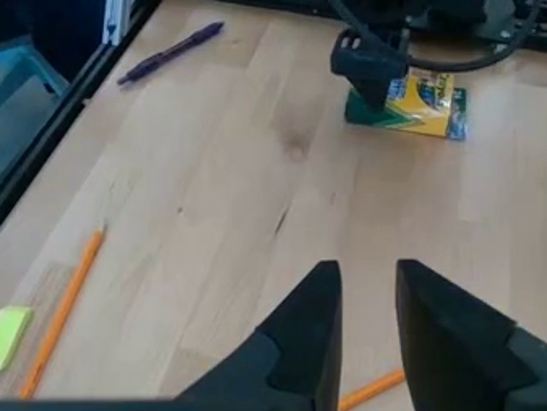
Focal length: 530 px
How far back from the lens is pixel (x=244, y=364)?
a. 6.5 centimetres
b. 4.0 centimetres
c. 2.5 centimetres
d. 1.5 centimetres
a. 6.5 centimetres
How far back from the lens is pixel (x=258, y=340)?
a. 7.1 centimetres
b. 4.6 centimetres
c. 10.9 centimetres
a. 7.1 centimetres
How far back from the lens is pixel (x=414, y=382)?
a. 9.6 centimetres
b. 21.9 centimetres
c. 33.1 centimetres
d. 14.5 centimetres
a. 9.6 centimetres
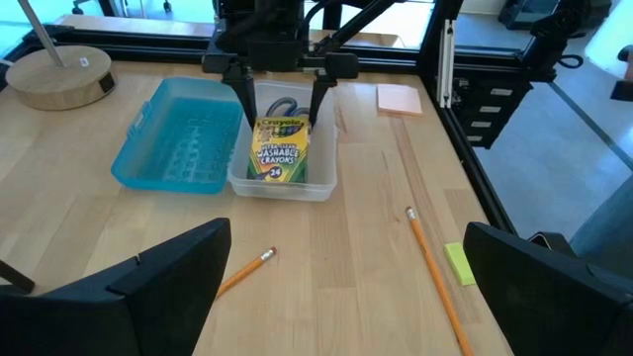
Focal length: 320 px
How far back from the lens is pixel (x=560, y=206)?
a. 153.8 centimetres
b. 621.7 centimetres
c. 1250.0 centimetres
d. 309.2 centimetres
a. 153.8 centimetres
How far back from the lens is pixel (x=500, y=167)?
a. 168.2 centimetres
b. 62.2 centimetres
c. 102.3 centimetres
a. 168.2 centimetres
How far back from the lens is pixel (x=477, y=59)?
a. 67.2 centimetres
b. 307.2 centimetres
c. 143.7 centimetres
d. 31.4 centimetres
a. 67.2 centimetres
